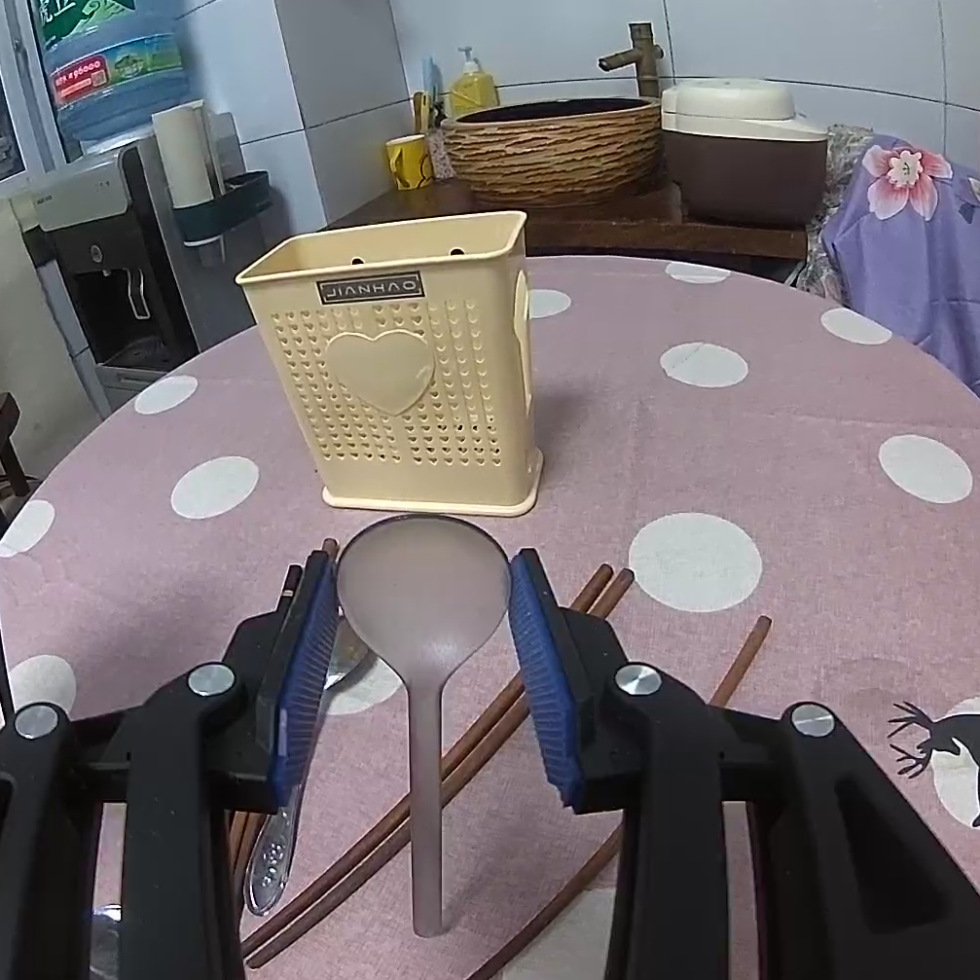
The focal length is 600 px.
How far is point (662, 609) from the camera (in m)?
0.259
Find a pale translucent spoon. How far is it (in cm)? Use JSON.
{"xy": [419, 584], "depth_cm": 11.9}
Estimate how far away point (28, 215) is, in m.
0.938
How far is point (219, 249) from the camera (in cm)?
94.7
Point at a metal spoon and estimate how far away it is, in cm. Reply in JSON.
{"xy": [268, 869], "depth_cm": 18.1}
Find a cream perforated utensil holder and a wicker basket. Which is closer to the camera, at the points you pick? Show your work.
Cream perforated utensil holder: pixel (398, 329), depth ~ 28.4 cm
Wicker basket: pixel (549, 153), depth ~ 78.3 cm
Compare the depths: 28.4 < 78.3
Closer: cream perforated utensil holder
